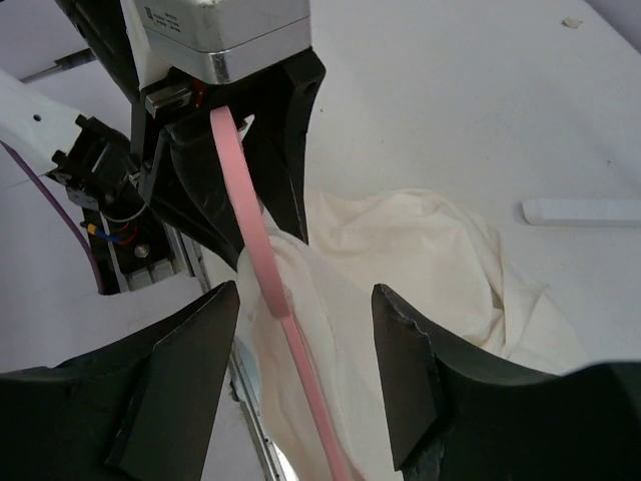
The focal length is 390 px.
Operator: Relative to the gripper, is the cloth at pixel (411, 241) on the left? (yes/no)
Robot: No.
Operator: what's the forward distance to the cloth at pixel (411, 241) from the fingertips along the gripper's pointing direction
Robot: 0.244 metres.
